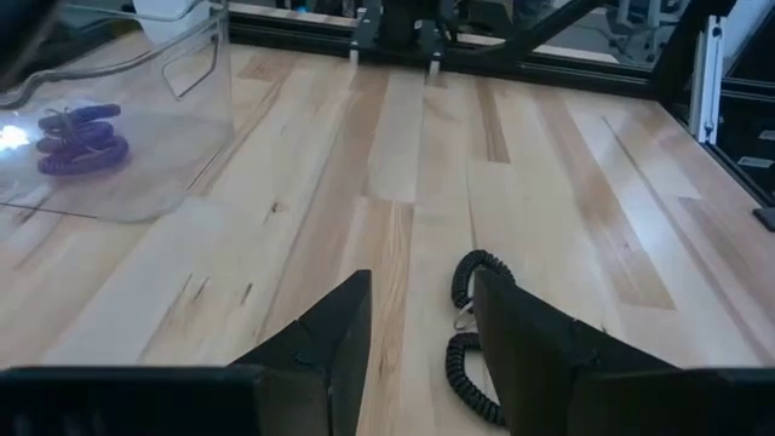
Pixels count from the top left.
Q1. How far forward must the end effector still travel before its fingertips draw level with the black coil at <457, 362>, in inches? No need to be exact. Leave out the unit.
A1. 3

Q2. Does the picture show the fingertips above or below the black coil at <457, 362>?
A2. above

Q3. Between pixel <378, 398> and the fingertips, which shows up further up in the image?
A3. the fingertips

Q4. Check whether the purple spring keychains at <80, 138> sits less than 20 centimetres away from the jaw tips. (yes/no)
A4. no

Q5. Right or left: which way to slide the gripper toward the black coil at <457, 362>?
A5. right

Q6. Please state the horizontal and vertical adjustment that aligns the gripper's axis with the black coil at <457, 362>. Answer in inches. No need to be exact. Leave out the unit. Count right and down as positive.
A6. 1, 4

